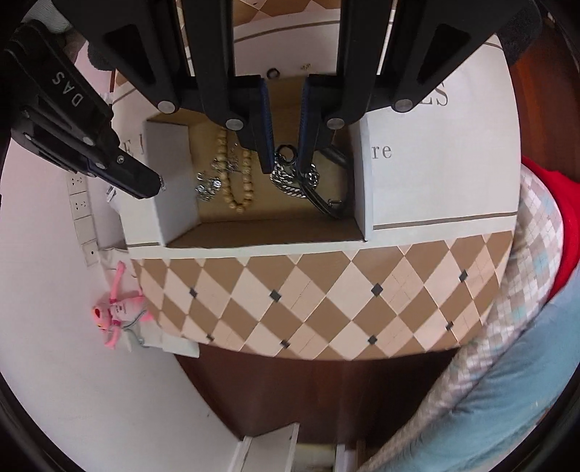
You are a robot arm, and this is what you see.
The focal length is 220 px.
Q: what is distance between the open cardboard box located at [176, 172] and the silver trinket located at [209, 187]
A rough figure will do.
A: 4 cm
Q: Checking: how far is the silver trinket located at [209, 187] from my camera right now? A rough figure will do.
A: 24 cm
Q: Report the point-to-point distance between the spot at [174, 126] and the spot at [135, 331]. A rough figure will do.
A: 87 cm
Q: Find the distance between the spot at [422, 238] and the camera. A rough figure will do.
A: 21 cm
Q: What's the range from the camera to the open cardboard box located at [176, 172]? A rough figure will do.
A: 21 cm
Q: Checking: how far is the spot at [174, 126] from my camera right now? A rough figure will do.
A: 20 cm
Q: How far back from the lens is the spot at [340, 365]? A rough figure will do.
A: 88 cm
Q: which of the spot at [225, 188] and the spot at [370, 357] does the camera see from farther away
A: the spot at [370, 357]
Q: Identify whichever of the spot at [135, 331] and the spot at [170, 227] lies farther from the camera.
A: the spot at [135, 331]
